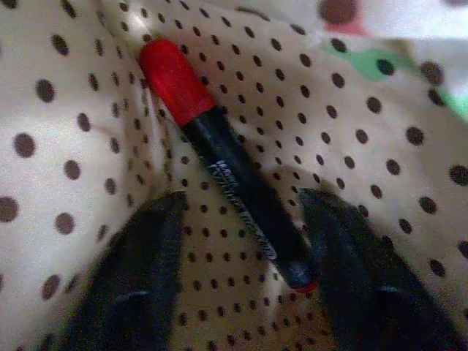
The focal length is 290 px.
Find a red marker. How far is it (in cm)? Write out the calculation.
Position in the image: (219, 157)
Opposite edges: (149, 43), (315, 286)
Size in the image = √((315 − 149)² + (286 − 43)²) = 294 px
Actual size ≈ 11.2 cm
Distance from the camera = focal length × actual size / size in the image = 290 × 11.2 / 294 = 11.0 cm
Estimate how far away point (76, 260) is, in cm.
6.4
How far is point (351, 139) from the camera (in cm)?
8.6
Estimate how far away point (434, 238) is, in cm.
7.2
